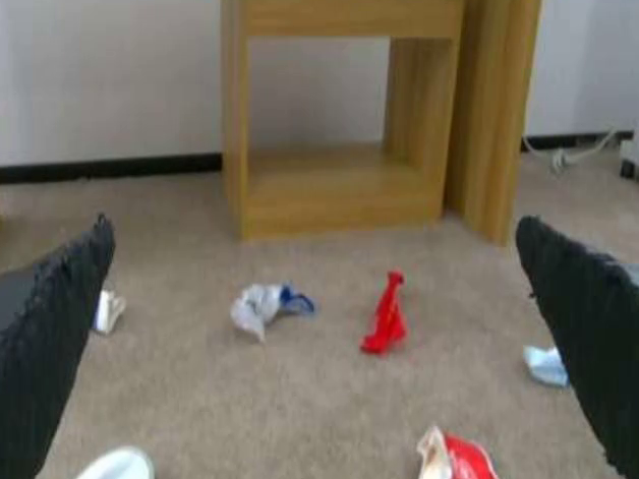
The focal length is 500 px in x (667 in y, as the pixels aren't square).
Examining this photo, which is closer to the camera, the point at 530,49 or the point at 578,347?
the point at 578,347

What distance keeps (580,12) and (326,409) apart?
69.42 inches

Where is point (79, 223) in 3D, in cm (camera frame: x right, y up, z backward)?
(-66.3, 3.4, -128.6)

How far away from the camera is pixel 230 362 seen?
2.839ft

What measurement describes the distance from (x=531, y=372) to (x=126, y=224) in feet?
3.312

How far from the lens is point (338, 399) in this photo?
0.813 metres

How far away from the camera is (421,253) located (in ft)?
4.116

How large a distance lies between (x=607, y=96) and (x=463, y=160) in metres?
1.076

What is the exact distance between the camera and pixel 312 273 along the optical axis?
1.143 meters

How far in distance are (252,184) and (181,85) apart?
1.480 ft

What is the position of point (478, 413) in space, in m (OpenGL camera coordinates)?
(0.258, -0.213, -0.817)

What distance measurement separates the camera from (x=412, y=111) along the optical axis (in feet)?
4.918

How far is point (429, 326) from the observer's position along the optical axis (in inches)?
39.56

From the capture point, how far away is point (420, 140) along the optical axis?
146.0cm

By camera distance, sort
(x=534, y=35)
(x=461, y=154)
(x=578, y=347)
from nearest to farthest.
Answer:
(x=578, y=347)
(x=534, y=35)
(x=461, y=154)

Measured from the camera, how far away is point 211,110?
5.313 ft

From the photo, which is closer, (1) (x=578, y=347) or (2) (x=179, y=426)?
(1) (x=578, y=347)

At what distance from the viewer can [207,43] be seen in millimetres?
1564

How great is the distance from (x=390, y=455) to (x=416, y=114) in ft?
3.025

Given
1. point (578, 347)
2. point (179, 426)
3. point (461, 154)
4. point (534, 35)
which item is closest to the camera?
point (578, 347)

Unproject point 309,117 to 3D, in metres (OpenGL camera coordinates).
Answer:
(-0.039, 0.325, -1.725)

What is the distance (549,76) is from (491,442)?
1565 mm

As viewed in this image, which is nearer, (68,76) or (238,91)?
(238,91)
